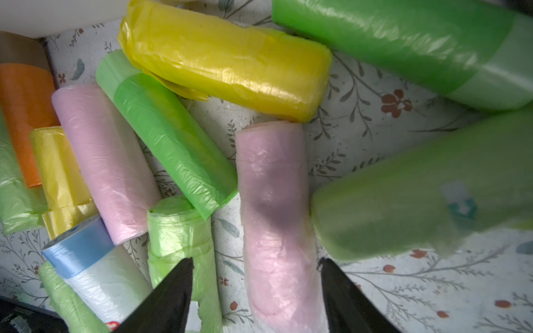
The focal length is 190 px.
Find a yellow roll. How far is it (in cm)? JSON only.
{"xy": [261, 68], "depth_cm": 11.5}
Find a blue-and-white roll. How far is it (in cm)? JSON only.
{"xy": [95, 266], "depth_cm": 15.6}
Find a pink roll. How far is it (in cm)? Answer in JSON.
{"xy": [117, 175], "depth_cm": 16.0}
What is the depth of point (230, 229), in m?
0.186
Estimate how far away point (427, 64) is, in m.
0.103
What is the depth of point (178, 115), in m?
0.152
